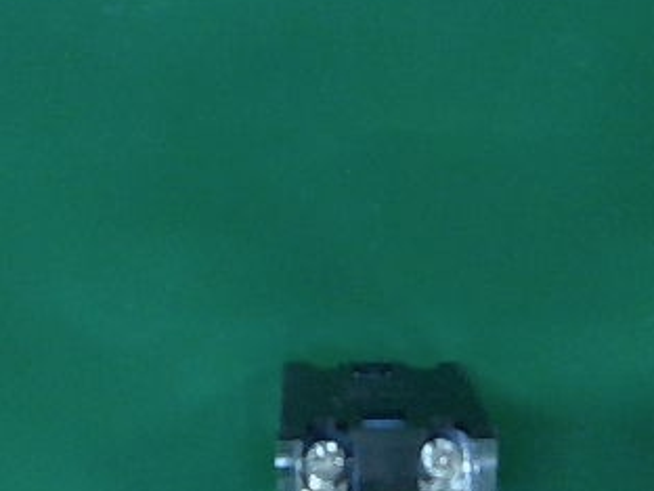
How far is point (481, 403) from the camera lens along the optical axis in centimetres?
14.5

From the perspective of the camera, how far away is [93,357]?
15.4 cm

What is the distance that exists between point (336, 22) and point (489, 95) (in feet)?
0.086

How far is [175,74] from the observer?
0.146 m

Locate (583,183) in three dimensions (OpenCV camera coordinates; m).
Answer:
(0.040, -0.010, 0.153)

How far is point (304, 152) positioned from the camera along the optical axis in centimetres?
14.9

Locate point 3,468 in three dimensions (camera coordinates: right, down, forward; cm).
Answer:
(-5.3, 3.6, 15.7)

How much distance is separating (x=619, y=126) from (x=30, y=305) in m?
0.096

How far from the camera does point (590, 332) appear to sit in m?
0.159

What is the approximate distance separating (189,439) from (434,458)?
45 mm

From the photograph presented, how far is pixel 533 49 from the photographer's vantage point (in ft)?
0.486

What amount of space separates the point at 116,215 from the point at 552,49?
7.2cm

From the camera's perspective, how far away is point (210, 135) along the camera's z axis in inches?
5.83

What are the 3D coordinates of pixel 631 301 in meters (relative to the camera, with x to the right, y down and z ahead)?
(0.049, 0.009, 0.158)

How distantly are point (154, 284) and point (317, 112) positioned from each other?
0.122 feet

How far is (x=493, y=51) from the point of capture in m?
0.148

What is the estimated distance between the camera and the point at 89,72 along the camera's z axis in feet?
0.474
